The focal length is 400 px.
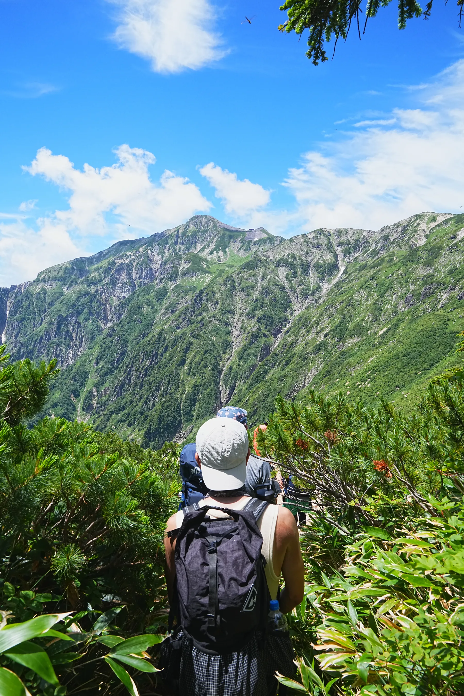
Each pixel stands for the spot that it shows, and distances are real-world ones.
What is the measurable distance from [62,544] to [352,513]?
3344mm

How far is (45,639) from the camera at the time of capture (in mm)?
1862

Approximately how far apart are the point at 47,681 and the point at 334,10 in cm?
573

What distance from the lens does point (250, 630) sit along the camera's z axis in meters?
2.19

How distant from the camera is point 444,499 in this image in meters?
2.87

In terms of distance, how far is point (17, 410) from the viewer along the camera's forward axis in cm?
277

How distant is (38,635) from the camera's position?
4.20 feet

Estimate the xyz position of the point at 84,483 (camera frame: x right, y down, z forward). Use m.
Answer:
(-0.86, 0.79, 2.33)

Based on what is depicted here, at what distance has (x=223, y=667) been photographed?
215 cm

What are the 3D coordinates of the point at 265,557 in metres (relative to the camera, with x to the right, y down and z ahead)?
(0.20, 1.21, 2.32)

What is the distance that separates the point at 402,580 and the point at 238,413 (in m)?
2.34

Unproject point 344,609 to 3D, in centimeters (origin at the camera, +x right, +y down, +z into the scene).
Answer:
(85, 199, 304)

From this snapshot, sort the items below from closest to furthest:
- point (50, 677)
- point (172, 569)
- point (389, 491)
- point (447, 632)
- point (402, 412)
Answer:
point (50, 677)
point (447, 632)
point (172, 569)
point (389, 491)
point (402, 412)

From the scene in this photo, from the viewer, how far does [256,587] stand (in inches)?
84.5

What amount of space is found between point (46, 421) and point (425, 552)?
304 cm

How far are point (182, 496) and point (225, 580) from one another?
1732 millimetres

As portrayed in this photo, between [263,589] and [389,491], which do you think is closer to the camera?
[263,589]

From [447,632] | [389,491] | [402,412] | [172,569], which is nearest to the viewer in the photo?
[447,632]

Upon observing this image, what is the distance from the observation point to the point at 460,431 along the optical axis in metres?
3.90

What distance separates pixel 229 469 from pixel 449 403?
262 centimetres

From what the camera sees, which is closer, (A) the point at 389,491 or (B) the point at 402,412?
(A) the point at 389,491

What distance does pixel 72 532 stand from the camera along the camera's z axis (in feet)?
8.79

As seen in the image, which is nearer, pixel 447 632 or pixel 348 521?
pixel 447 632
